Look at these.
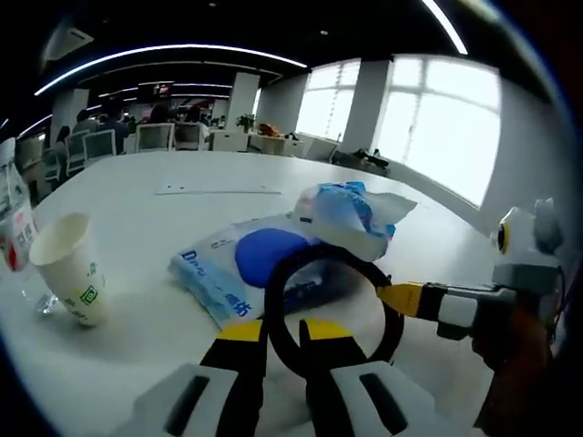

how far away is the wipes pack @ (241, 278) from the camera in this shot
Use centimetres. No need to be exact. ~19 cm
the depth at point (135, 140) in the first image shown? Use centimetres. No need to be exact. ~156 cm
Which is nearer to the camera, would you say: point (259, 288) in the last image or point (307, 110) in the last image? point (259, 288) in the last image
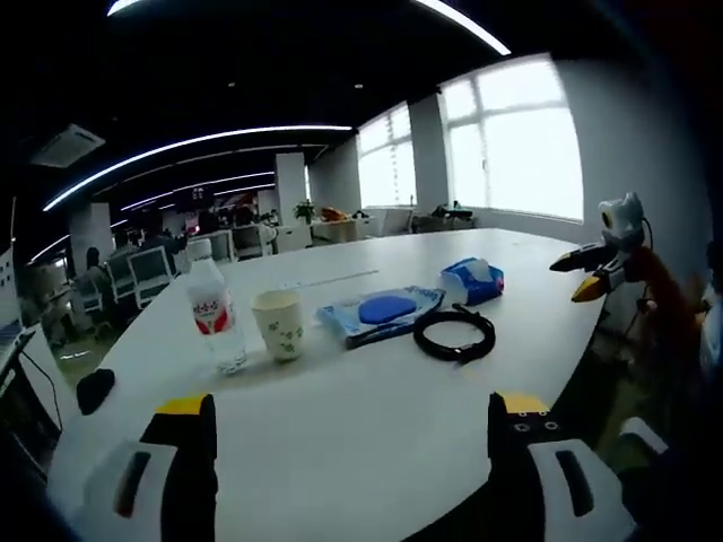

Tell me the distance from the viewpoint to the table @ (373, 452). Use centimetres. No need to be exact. ~17 cm
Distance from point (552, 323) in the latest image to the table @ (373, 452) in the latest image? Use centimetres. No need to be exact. ~39 cm
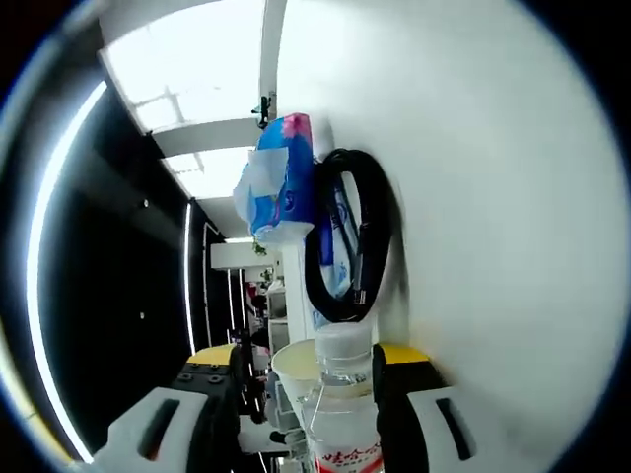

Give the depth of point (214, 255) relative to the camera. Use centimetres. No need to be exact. ~527 cm
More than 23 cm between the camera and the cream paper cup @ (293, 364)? nope
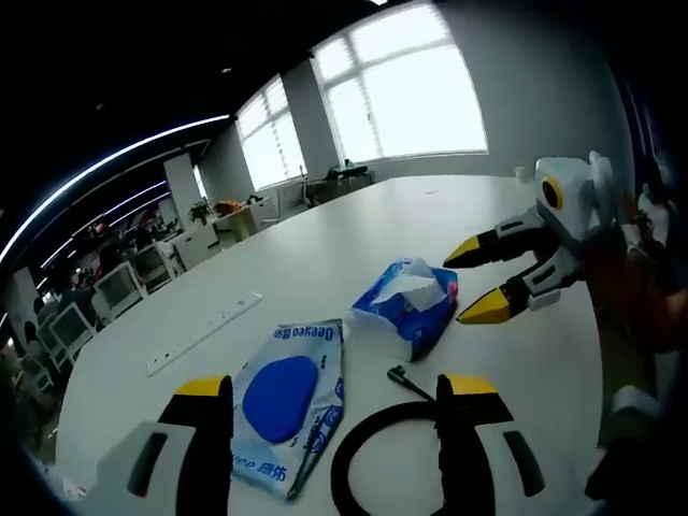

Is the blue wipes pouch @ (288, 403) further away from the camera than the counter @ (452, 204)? nope
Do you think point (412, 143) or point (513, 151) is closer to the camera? point (513, 151)
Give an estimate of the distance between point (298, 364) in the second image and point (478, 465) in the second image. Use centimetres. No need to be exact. ~25 cm
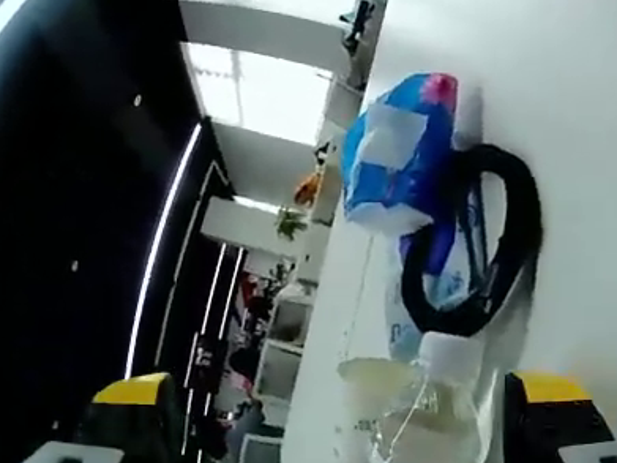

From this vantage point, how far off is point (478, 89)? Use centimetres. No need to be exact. ~26 cm
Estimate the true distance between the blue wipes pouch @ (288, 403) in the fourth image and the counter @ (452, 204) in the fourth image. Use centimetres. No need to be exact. ~82 cm
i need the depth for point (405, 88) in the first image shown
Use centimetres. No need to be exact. ~186 cm
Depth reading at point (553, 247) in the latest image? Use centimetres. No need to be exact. ~13 cm
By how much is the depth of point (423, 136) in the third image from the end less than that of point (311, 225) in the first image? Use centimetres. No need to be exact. 11 cm
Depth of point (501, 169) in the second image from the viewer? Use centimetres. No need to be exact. ~209 cm
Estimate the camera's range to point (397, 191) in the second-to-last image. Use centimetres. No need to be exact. ~118 cm
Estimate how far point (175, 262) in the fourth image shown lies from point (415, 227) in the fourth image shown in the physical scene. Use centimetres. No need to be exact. ~299 cm
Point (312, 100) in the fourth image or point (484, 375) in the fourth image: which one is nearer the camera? point (484, 375) in the fourth image
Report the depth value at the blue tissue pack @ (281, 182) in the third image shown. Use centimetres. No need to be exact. ~19 cm
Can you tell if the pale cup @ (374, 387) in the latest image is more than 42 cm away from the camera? nope
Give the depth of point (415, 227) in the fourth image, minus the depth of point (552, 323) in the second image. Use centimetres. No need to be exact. 29 cm
